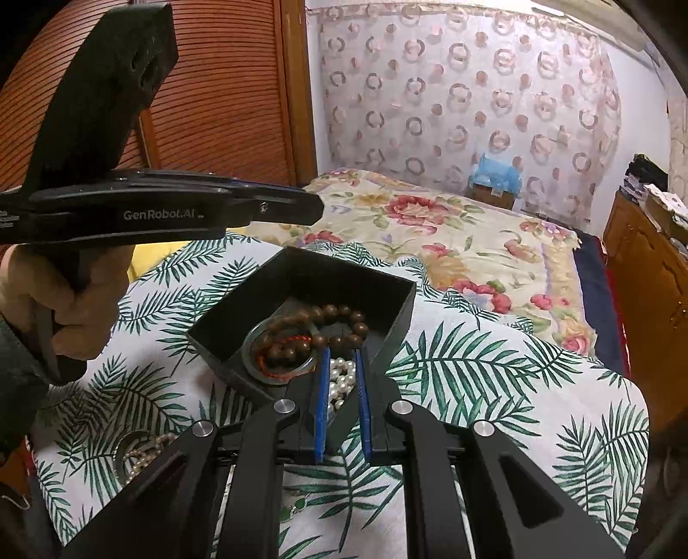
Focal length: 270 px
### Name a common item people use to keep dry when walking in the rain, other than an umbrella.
A raincoat.

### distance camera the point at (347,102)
173.5 centimeters

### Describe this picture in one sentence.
A black gripper reaches toward an open black box holding brown beads and a string of pearl-like beads, on a surface covered with leaf-print fabric in a bedroom.

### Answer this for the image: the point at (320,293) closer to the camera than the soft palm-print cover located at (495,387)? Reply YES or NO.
NO

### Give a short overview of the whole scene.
A bedroom is seen past the jaws of a black gripper, with an open black box of beaded items on a white cloth printed with green leaves. Another black gripper device is held by a hand on the left. Behind are a bed with a floral cover, a patterned curtain and wooden furniture.

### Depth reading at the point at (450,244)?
85.7 centimeters

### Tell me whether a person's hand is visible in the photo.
Yes, a hand is visible on the left.

